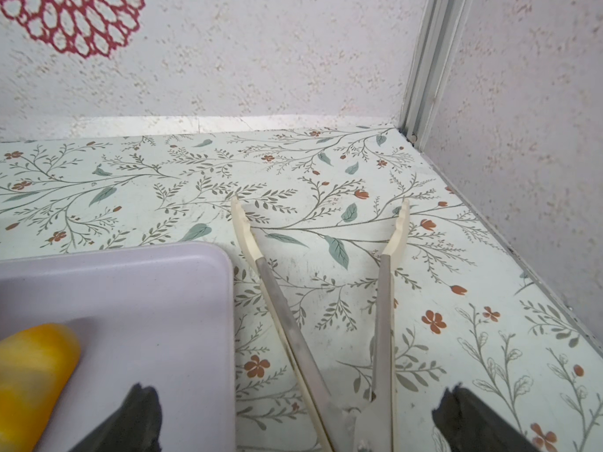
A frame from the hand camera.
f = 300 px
> How far the fingers are from the tray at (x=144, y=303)? (in inches) Leave out the unit.
6.4
